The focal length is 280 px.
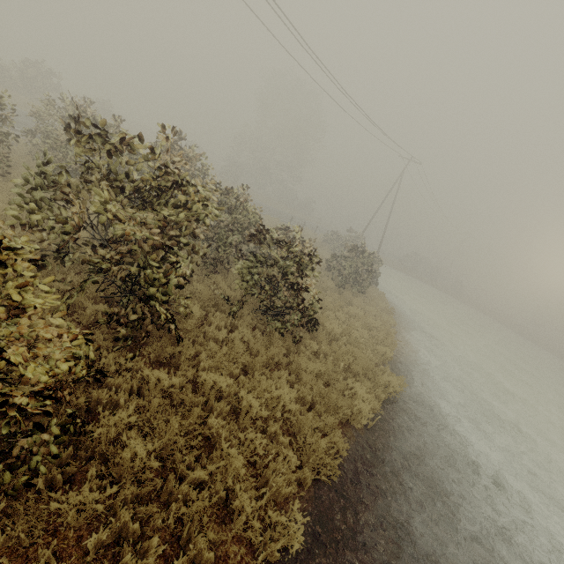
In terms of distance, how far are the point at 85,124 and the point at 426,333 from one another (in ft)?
62.9

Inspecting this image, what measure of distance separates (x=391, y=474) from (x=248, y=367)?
12.2 ft

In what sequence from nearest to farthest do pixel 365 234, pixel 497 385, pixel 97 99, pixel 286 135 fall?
pixel 497 385 < pixel 97 99 < pixel 286 135 < pixel 365 234

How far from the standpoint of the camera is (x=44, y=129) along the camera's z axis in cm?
1101

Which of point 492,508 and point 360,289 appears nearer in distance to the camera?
point 492,508

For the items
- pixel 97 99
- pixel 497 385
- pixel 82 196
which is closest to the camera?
pixel 82 196

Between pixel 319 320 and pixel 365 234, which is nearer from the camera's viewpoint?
pixel 319 320

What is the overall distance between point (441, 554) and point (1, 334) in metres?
7.04

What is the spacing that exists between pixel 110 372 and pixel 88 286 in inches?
90.9

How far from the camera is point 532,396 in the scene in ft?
57.1

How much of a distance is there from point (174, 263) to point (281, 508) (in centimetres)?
419

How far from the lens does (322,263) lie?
1967 centimetres

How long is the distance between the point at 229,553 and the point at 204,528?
61 cm

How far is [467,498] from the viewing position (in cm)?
638

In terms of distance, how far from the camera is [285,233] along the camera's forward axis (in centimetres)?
1199

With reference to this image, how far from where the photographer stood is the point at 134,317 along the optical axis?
15.5 ft

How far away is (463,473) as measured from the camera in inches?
280

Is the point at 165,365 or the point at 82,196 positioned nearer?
the point at 82,196

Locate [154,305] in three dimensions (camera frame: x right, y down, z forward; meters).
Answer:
(-2.13, 0.39, 4.73)

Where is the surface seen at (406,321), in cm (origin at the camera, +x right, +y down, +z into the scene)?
(809, 254, 1830)

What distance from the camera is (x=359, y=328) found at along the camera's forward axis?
464 inches
